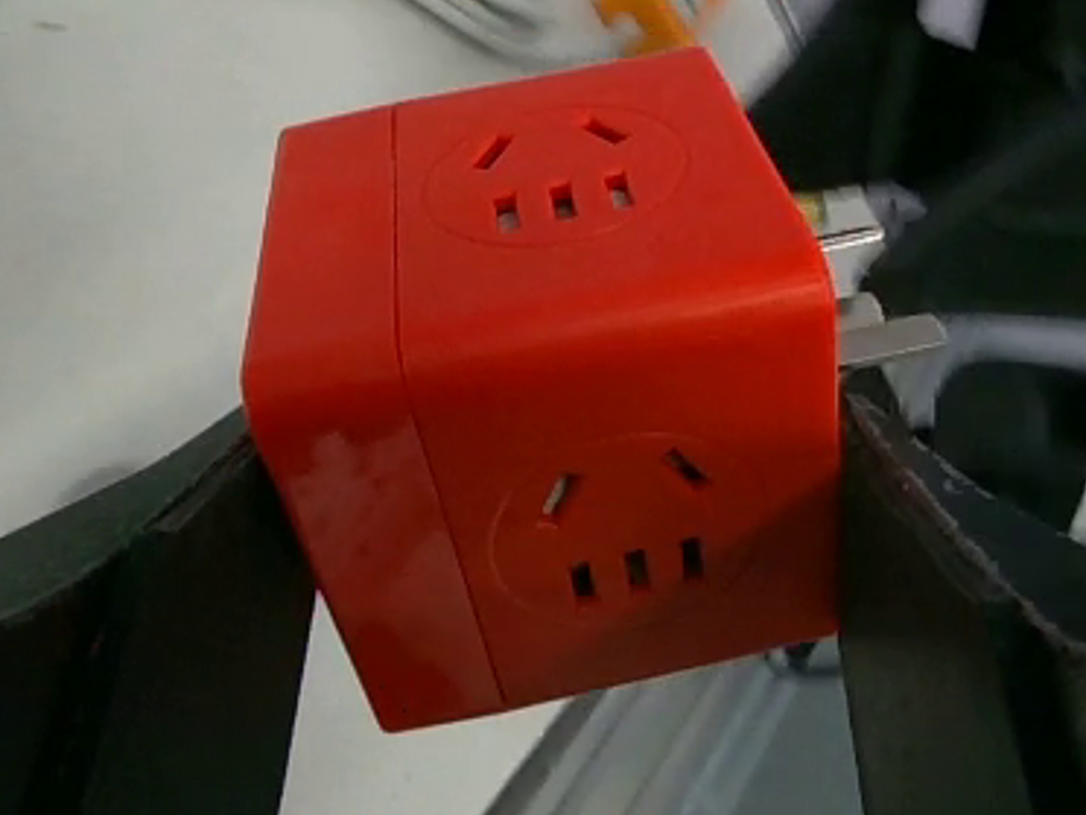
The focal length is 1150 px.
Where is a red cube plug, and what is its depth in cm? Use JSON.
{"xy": [541, 369], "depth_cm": 11.0}
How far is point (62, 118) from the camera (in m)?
0.368
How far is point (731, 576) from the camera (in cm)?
13.0
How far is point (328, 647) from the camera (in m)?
0.390
